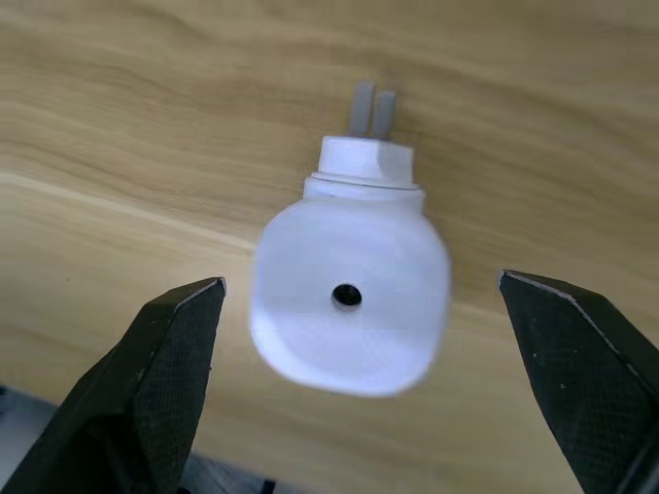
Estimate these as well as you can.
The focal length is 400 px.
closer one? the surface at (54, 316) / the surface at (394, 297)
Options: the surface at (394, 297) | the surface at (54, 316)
the surface at (394, 297)
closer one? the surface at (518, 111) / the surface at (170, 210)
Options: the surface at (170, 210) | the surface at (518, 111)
the surface at (518, 111)
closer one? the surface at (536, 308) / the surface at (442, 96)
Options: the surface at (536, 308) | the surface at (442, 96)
the surface at (536, 308)
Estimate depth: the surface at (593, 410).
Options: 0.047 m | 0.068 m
0.068 m
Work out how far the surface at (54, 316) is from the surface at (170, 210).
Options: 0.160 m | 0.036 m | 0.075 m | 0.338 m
0.075 m
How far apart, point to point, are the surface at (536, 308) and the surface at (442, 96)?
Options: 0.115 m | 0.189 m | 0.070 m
0.070 m
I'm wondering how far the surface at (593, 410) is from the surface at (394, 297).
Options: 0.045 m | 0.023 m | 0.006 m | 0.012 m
0.045 m
